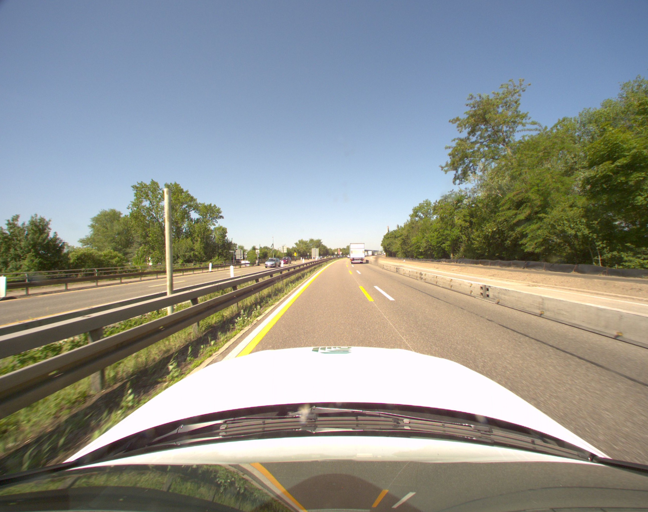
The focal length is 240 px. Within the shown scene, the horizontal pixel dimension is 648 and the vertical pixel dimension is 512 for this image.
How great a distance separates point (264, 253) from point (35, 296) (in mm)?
54673

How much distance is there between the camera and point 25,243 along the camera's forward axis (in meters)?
20.3

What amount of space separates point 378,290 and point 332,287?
7.48 ft

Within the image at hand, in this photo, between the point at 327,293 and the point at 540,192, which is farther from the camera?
the point at 540,192

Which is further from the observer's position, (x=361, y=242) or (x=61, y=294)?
(x=361, y=242)

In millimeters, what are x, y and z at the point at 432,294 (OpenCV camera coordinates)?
(3839, 1458, 8925)

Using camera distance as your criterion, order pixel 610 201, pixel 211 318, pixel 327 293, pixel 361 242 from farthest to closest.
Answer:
pixel 361 242 → pixel 610 201 → pixel 327 293 → pixel 211 318

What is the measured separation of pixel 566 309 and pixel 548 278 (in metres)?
8.68

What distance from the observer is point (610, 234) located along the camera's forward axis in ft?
50.0

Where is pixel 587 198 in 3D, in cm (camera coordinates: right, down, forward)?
(1480, -315, 1388)

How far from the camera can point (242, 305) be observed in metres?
7.04

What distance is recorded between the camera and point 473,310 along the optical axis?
640cm

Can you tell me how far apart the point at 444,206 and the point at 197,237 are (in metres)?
45.4

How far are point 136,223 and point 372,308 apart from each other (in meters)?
59.9

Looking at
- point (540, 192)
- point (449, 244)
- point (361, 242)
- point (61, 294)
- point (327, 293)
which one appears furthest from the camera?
point (361, 242)

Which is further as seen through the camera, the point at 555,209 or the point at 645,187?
the point at 555,209

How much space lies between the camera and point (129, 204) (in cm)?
4724

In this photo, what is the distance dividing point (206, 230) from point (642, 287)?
5314 cm

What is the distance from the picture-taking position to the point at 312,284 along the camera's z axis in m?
12.5

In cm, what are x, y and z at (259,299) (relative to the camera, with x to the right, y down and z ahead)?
(-227, 147, 800)

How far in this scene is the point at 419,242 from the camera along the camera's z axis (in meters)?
43.4

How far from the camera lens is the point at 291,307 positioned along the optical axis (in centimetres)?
715

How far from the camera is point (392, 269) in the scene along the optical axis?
2121 cm
